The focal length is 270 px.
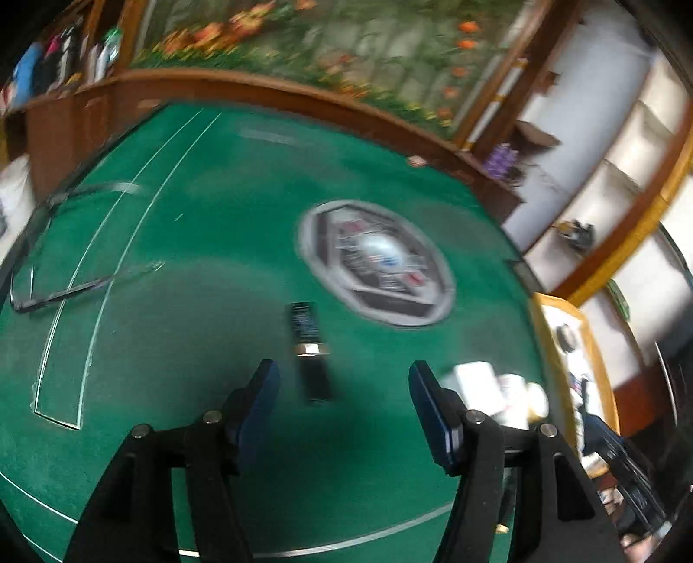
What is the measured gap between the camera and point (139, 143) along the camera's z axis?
0.812 feet

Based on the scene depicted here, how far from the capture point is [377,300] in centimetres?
23.7

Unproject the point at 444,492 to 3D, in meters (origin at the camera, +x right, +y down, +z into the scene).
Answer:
(0.073, 0.146, 0.145)

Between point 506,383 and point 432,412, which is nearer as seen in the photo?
point 432,412

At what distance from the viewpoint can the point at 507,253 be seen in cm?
47.5

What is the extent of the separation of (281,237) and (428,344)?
0.165 meters

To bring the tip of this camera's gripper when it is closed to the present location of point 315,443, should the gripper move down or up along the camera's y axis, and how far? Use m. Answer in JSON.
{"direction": "down", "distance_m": 0.057}

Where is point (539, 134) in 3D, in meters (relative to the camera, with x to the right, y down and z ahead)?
(1.213, -0.982, 1.100)

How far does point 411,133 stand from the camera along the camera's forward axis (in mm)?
1129

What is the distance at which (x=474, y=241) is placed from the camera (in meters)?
0.427

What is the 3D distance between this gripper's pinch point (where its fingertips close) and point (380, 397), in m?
0.068

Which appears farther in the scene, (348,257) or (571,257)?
(571,257)

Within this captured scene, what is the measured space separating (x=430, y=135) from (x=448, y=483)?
145.8cm

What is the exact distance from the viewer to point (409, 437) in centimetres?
16.6

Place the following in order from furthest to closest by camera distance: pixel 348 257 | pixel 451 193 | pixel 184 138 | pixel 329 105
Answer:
pixel 329 105 → pixel 451 193 → pixel 184 138 → pixel 348 257

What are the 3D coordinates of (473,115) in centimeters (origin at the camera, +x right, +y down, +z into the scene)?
(70.1, -96.5, 109.2)

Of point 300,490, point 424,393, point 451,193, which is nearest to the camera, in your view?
point 424,393

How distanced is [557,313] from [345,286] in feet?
1.245

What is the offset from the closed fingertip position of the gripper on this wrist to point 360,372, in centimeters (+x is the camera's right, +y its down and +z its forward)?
(1.2, 2.3, 5.6)

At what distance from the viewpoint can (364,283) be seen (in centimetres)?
24.5

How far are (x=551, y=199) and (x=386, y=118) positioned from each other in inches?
43.76

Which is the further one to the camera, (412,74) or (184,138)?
(412,74)

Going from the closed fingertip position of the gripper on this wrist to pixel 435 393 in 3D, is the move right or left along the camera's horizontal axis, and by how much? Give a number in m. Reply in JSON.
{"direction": "right", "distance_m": 0.032}

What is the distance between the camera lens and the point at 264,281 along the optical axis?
0.664ft

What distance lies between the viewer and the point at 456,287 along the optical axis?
1.007ft

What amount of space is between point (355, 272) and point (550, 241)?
1402 mm

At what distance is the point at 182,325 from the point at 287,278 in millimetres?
92
